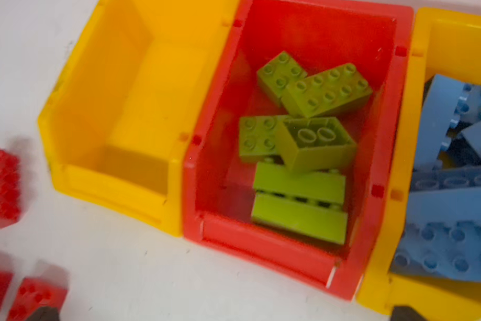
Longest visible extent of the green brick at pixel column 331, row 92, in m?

0.068

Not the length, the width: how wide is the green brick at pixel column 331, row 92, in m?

0.032

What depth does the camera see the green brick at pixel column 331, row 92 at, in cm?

27.0

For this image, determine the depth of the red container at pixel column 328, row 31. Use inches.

10.7

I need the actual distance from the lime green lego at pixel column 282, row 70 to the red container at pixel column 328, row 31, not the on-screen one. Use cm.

4.8

